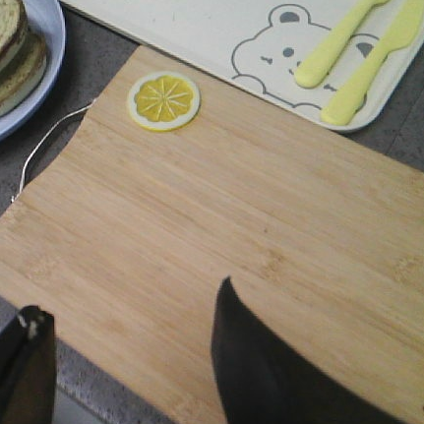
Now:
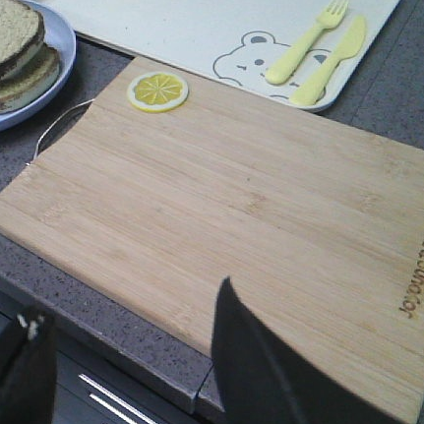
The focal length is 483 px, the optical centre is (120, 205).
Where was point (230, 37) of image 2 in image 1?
[255, 13]
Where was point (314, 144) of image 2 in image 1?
[346, 183]
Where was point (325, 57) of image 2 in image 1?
[370, 47]
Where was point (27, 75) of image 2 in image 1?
[7, 75]
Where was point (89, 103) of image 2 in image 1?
[82, 113]
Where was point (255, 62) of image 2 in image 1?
[283, 52]
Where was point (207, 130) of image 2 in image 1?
[219, 158]
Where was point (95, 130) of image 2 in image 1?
[90, 154]
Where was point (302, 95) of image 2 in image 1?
[337, 107]
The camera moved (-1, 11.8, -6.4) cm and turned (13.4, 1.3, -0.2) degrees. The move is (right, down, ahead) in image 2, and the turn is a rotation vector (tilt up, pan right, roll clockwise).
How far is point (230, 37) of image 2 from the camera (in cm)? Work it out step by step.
Same point in image 1: (255, 13)
Lens distortion: small
With the camera's turn undone = (255, 13) rotated by (-13.4, -1.3, 0.2) degrees = (236, 136)
Shift in y = 136 − 37 = 99 px
Pixels from centre = 136 − 205 = -69 px
Depth = (focal length × move down − pixels from centre × move ahead) ÷ shift = (483 × 11.8 − (-69) × (-6.4)) ÷ 99 = (5699.4 − 441.6) ÷ 99 = 5257.8 ÷ 99 = 53.1 cm
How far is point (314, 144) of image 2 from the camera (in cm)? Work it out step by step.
Same point in image 1: (346, 183)
Lens distortion: small
With the camera's turn undone = (346, 183) rotated by (-13.4, -1.3, 0.2) degrees = (336, 297)
Shift in y = 297 − 144 = 153 px
Pixels from centre = 297 − 205 = 92 px
Depth = (focal length × move down − pixels from centre × move ahead) ÷ shift = (483 × 11.8 − 92 × (-6.4)) ÷ 153 = (5699.4 − (-588.8)) ÷ 153 = 6288.2 ÷ 153 = 41.1 cm
